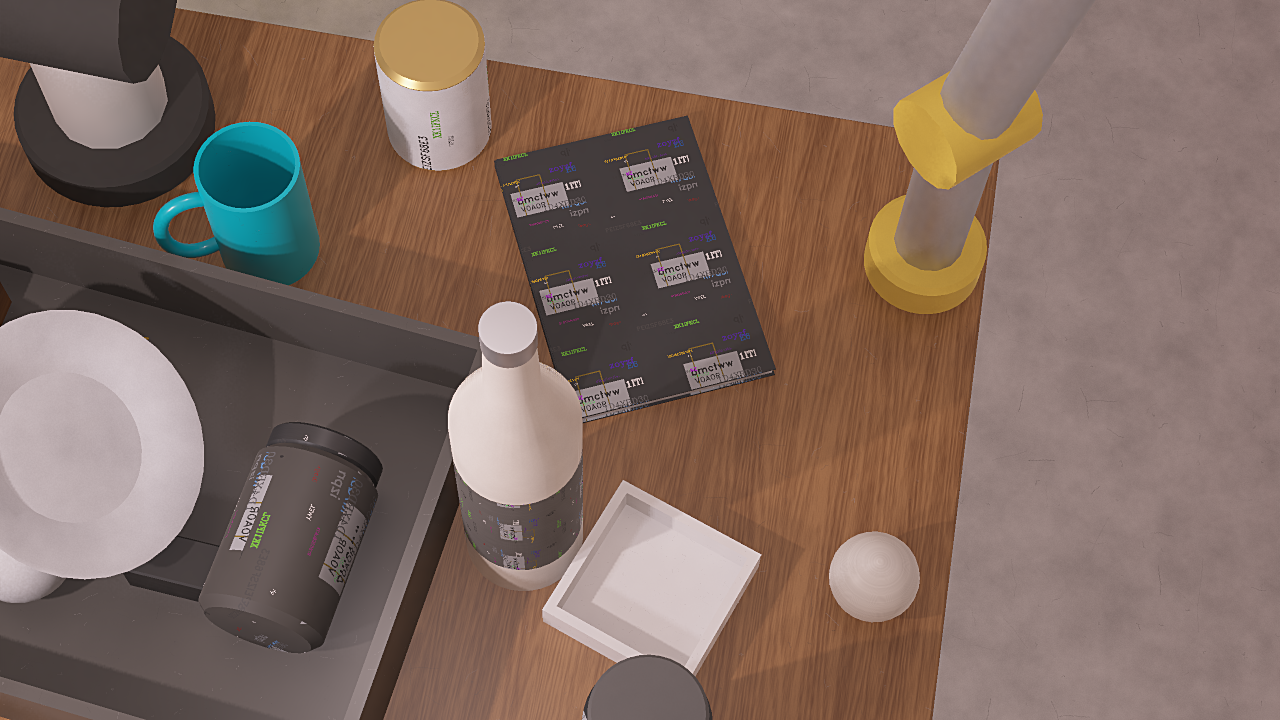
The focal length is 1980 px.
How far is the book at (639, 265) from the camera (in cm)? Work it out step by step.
Actual size ≈ 14.3 cm
Edge pixels: (533, 297), (730, 239)
Apparent size = √((730 - 533)² + (297 - 239)²) = 205 px
Distance = focal length × actual size / apparent size = 1980 × 14.3 / 205 = 138.1 cm
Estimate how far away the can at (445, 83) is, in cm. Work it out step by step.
Actual size ≈ 7.2 cm
Edge pixels: (380, 89), (487, 80)
Apparent size = √((487 - 380)² + (89 - 80)²) = 107 px
Distance = focal length × actual size / apparent size = 1980 × 7.2 / 107 = 133.2 cm
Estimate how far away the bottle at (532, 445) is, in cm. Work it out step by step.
Actual size ≈ 7.3 cm
Edge pixels: (451, 448), (582, 444)
Apparent size = √((582 - 451)² + (448 - 444)²) = 131 px
Distance = focal length × actual size / apparent size = 1980 × 7.3 / 131 = 110.3 cm
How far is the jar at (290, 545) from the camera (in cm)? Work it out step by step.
Actual size ≈ 13.9 cm
Edge pixels: (252, 642), (336, 431)
Apparent size = √((336 - 252)² + (642 - 431)²) = 227 px
Distance = focal length × actual size / apparent size = 1980 × 13.9 / 227 = 121.2 cm
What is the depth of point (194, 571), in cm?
123.2
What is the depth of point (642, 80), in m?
2.269
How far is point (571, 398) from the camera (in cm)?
111.0
